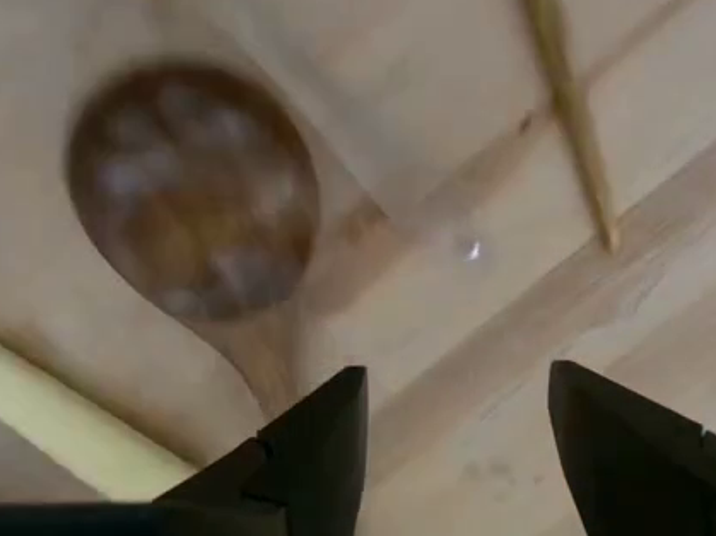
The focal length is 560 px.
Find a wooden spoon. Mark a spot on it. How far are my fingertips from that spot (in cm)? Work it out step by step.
Where the fingertips would meet: at (454, 382), depth ≈ 11.0 cm
Wooden spoon: at (190, 171), depth ≈ 14.6 cm
Ahead = object depth - fingertip depth = 14.6 - 11.0 = 3.6 cm
Right of the fingertips ≈ -6.6 cm
Down from the fingertips ≈ -4.9 cm
Total distance = √(ahead² + right² + down²) = √(3.6² + (-6.6)² + (-4.9)²) = 9.0 cm
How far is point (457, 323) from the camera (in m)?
0.178
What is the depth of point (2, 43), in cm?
12.8
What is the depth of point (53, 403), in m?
0.155
